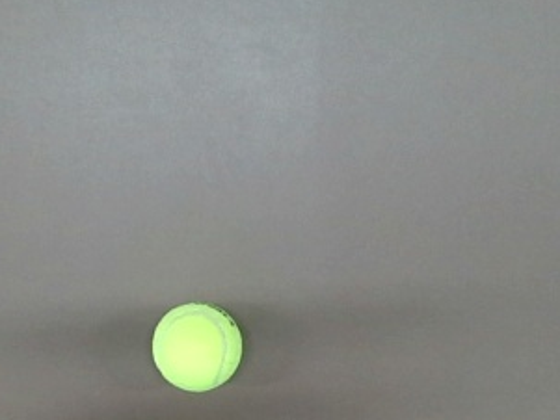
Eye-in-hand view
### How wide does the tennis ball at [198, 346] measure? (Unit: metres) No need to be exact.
0.06 m

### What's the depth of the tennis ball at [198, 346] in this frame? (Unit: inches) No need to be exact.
19 in

